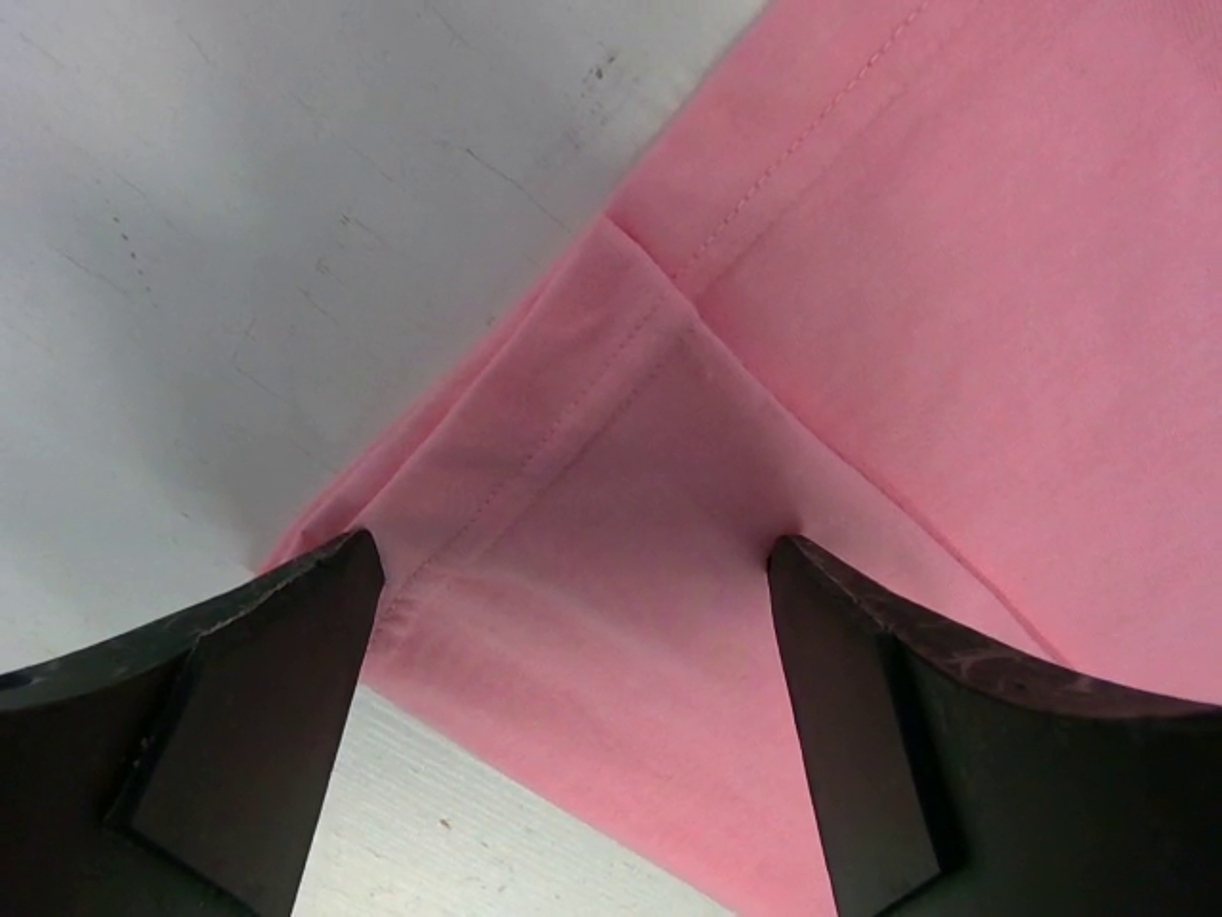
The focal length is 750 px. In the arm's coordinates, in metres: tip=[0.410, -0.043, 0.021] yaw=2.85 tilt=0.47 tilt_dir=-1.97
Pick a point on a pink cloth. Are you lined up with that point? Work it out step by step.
Pink cloth: at (892, 316)
Going straight down, the gripper lands at: (569, 540)
Offset right in the picture ≈ 0.058 m
Offset up in the picture ≈ 0.047 m
Picture right, in the arm's axes = (cos(yaw), sin(yaw)) = (cos(2.85), sin(2.85)) = (-0.958, 0.287)
Picture up, in the arm's axes = (-sin(yaw), cos(yaw)) = (-0.287, -0.958)
Move = offset right · picture right + offset up · picture up = 0.058 · (-0.958, 0.287) + 0.047 · (-0.287, -0.958) = (-0.069, -0.028) m
Target = tip + move = (0.410, -0.043) + (-0.069, -0.028) = (0.341, -0.071) m
Distance to move = √((-0.069)² + (-0.028)²) = 0.074 m
Lined up (within 0.02 m)? 0.074 ≥ 0.02, so no
